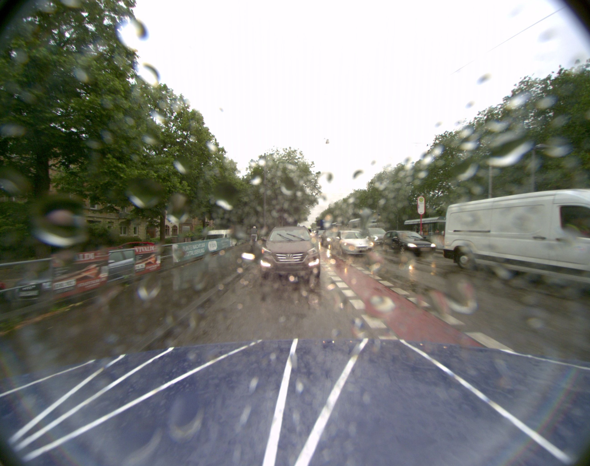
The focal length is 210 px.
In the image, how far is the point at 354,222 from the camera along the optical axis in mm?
32718

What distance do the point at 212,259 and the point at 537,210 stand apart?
12.5 m

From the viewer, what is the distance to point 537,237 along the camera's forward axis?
16.9 ft

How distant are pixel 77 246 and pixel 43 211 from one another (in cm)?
1143

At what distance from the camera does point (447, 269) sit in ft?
26.3

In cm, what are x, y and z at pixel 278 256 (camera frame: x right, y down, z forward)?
(-50, 59, 580)

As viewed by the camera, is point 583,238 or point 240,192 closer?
point 583,238

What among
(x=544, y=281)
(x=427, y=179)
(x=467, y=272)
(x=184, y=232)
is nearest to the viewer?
(x=544, y=281)

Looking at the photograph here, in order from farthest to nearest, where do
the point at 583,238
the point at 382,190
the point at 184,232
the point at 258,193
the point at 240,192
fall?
the point at 382,190 → the point at 184,232 → the point at 258,193 → the point at 240,192 → the point at 583,238

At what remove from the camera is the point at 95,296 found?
4.64 metres

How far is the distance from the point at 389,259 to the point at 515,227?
18.3ft

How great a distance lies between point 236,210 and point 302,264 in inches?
1217

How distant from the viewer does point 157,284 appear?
5995mm

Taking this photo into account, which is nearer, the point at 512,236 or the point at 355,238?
the point at 512,236

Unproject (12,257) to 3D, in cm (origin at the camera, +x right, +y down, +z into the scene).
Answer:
(-1911, 150, 1394)

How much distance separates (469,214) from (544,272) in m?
2.70

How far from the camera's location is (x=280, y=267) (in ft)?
18.9

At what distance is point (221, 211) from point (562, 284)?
3159 centimetres

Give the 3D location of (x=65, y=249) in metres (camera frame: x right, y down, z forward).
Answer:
(-19.43, 1.18, 17.46)

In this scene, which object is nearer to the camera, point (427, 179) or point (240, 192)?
point (240, 192)

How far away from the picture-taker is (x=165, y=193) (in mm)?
12557

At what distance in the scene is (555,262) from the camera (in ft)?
15.8

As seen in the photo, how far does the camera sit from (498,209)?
20.3ft
